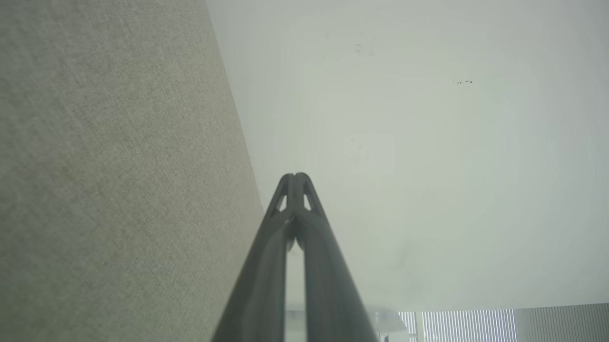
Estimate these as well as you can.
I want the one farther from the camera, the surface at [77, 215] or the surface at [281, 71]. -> The surface at [281, 71].
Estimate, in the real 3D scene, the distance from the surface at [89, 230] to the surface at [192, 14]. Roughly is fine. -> Approx. 0.27 meters.
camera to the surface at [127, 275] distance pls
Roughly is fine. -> Approx. 0.17 meters.
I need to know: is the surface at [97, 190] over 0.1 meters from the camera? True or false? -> True.
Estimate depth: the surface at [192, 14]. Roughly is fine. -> Approx. 0.28 meters.
